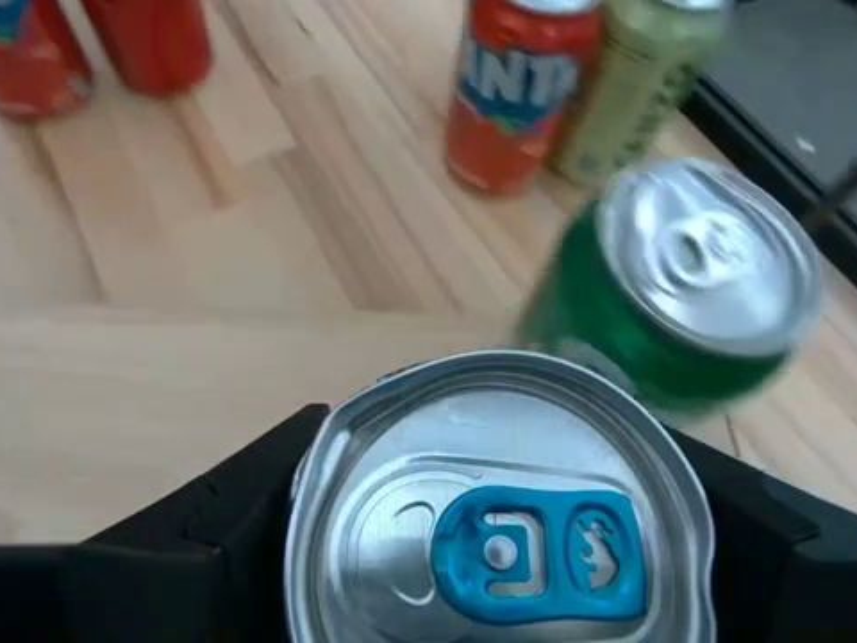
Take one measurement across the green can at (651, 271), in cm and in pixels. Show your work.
Physical size ≈ 5.7 cm
Edges: (570, 229), (795, 346)
Apparent size = √((795 - 570)² + (346 - 229)²) = 254 px
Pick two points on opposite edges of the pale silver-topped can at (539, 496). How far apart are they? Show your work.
Physical size ≈ 5.1 cm
Edges: (293, 496), (704, 496)
Apparent size = 704 - 293 = 411 px
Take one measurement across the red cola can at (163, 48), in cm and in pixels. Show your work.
Physical size ≈ 5.9 cm
Edges: (104, 48), (209, 48)
Apparent size = 209 - 104 = 105 px
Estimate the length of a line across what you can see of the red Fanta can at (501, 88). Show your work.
Physical size ≈ 5.8 cm
Edges: (456, 80), (568, 101)
Apparent size = √((568 - 456)² + (101 - 80)²) = 114 px
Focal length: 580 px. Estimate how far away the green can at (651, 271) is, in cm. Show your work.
Depth = focal length · physical size / apparent size = 580 · 5.7 / 254 = 13.0 cm
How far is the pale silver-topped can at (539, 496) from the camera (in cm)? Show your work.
Depth = focal length · physical size / apparent size = 580 · 5.1 / 411 = 7.2 cm
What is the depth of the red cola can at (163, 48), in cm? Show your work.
Depth = focal length · physical size / apparent size = 580 · 5.9 / 105 = 32.6 cm
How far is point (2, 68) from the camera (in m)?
0.313
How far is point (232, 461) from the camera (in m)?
0.079
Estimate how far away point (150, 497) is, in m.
0.217
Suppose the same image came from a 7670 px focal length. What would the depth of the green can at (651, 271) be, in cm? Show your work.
Depth = focal length · physical size / apparent size = 7670 · 5.7 / 254 = 172.1 cm
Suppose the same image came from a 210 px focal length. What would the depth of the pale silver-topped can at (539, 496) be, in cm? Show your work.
Depth = focal length · physical size / apparent size = 210 · 5.1 / 411 = 2.6 cm
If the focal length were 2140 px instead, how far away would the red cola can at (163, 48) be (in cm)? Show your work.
Depth = focal length · physical size / apparent size = 2140 · 5.9 / 105 = 120.2 cm
